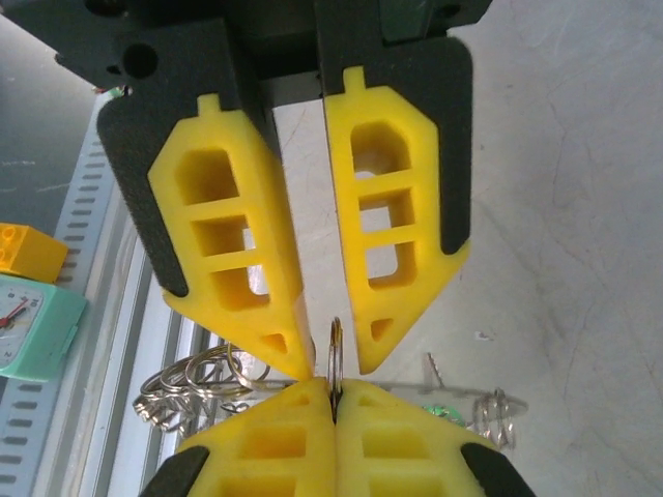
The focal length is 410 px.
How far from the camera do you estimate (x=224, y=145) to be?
73mm

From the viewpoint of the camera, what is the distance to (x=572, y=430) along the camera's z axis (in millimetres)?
223

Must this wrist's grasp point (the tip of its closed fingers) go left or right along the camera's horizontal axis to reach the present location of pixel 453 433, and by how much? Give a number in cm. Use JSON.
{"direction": "right", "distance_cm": 1.9}

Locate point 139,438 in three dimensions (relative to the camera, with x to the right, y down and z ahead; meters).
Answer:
(-0.117, 0.118, 0.252)

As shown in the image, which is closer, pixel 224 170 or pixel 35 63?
pixel 224 170

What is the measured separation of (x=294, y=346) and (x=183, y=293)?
0.085 ft

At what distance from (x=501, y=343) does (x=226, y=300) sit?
0.682 ft

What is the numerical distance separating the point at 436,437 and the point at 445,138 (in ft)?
0.170

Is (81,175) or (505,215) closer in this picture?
(505,215)

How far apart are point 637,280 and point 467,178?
0.238 metres

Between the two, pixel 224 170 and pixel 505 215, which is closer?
pixel 224 170

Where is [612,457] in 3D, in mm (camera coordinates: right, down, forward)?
(153, 111, 216)

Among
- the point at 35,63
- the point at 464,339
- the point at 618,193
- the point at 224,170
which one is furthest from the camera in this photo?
the point at 35,63

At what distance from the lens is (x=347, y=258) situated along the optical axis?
82 mm

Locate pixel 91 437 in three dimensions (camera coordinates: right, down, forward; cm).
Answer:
(-14.9, 11.9, 25.6)

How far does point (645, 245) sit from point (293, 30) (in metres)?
0.273

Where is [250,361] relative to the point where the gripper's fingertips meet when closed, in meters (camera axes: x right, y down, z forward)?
(-0.050, 0.035, 0.162)

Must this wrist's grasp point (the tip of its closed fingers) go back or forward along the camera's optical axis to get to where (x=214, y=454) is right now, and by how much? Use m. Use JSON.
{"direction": "back", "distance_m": 0.031}

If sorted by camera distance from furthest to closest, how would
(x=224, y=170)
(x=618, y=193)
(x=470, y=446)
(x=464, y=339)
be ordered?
1. (x=618, y=193)
2. (x=464, y=339)
3. (x=224, y=170)
4. (x=470, y=446)

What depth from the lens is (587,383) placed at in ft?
0.756

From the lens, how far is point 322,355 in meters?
0.256

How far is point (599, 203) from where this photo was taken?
268mm

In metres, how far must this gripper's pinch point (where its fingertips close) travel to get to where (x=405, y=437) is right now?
0.026

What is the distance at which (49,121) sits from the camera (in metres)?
0.359

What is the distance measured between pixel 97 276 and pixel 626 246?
36.1 cm

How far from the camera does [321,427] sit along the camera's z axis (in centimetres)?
6.9

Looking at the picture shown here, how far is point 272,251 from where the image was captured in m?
0.081
